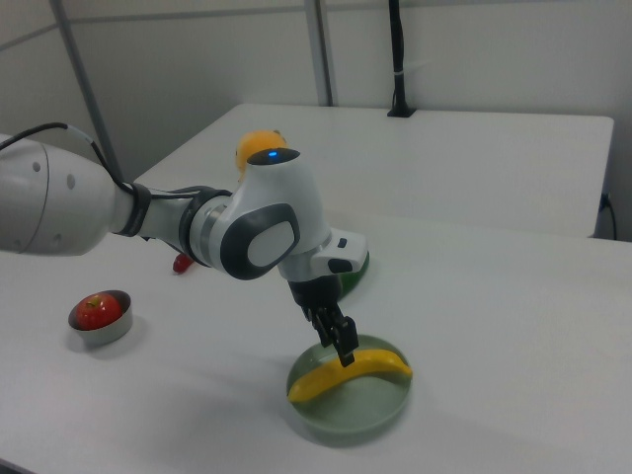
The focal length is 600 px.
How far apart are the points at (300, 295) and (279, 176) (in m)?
0.192
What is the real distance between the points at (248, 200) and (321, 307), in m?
0.210
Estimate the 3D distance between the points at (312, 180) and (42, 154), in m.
0.329
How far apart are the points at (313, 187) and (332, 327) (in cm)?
22.5
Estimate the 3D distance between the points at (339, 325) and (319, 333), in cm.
10.1
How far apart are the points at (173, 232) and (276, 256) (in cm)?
14.5
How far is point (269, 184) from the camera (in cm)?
73.1
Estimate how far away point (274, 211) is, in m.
0.727
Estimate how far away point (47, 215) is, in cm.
54.0
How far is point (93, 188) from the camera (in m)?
0.571
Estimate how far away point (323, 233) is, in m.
0.799
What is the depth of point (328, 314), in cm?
85.4
